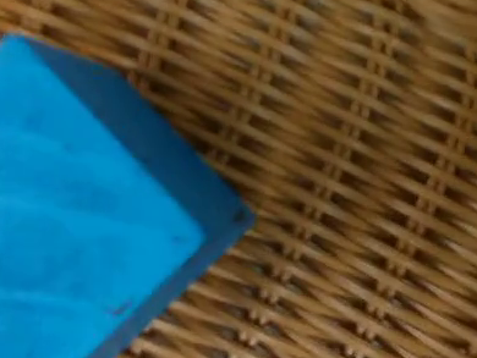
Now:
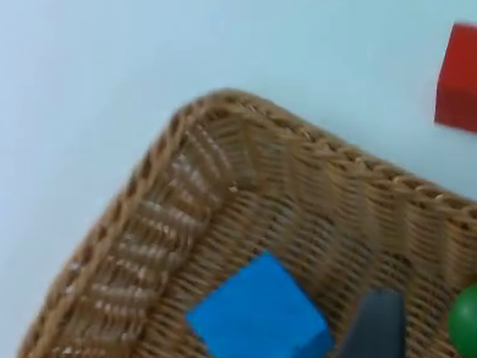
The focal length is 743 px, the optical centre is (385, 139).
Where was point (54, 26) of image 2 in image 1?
out of view
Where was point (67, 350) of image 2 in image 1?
out of view
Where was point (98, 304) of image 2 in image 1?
out of view
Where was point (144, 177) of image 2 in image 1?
out of view
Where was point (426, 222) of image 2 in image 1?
out of view
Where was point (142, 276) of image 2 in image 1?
out of view
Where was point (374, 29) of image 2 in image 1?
out of view
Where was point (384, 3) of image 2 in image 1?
out of view
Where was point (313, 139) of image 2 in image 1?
out of view
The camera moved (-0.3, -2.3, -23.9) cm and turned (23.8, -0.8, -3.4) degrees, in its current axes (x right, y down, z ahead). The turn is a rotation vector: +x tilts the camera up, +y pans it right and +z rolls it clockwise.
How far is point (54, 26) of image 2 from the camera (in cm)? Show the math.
In image 1: out of view, so can't triangulate
Depth ≈ 51.1 cm
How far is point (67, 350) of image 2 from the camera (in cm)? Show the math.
In image 1: out of view, so can't triangulate
Depth ≈ 36.7 cm
